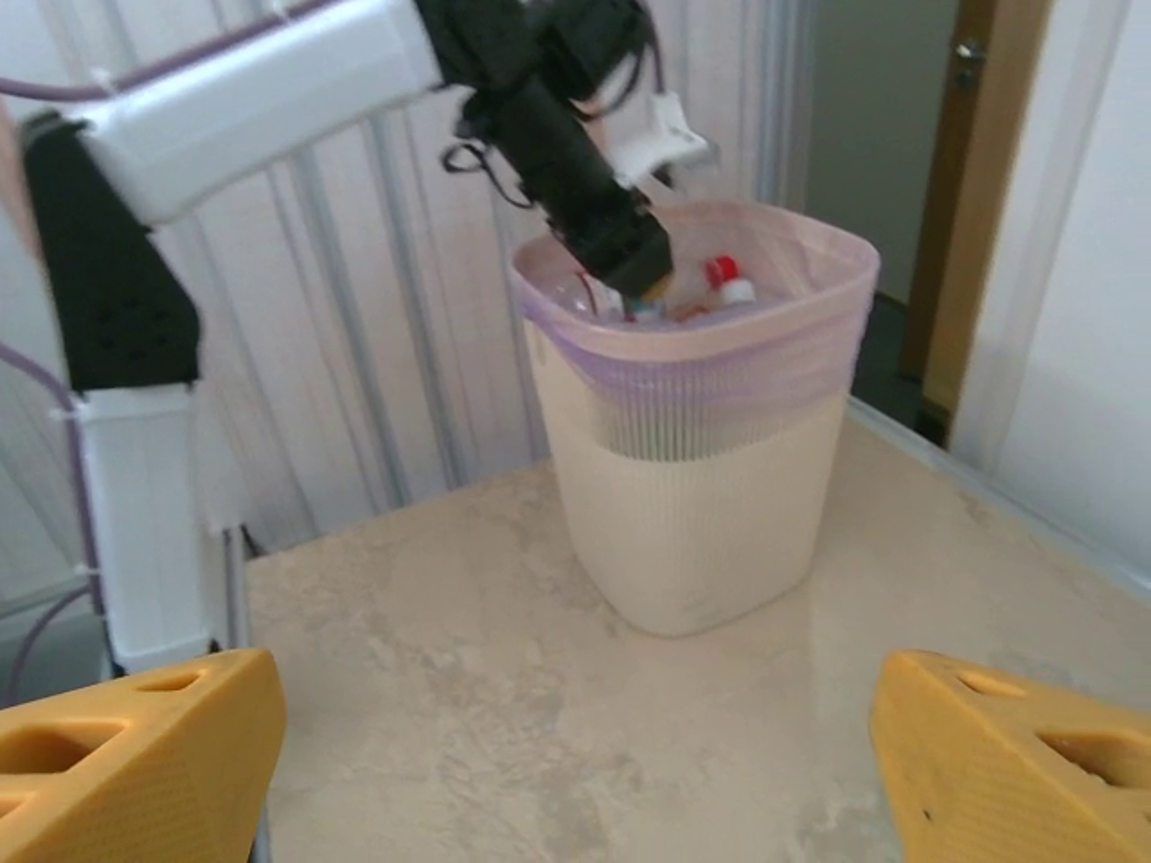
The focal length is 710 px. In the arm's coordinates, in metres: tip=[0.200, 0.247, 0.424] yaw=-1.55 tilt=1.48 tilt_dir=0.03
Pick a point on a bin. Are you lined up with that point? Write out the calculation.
Bin: at (702, 468)
Spot straight below the gripper: below the picture
Offset right in the picture ≈ 0.069 m
Offset up in the picture ≈ 0.346 m
Picture right, in the arm's axes = (cos(yaw), sin(yaw)) = (cos(-1.55), sin(-1.55)) = (0.021, -1.000)
Picture up, in the arm's axes = (-sin(yaw), cos(yaw)) = (1.000, 0.021)
Move = offset right × picture right + offset up × picture up = 0.069 × (0.021, -1.000) + 0.346 × (1.000, 0.021) = (0.347, -0.062) m
Goal = tip + move = (0.200, 0.247) + (0.347, -0.062) = (0.547, 0.185) m
Length of the move = √(0.347² + (-0.062)²) = 0.352 m
Lined up (within 0.02 m)? 0.352 ≥ 0.02, so no
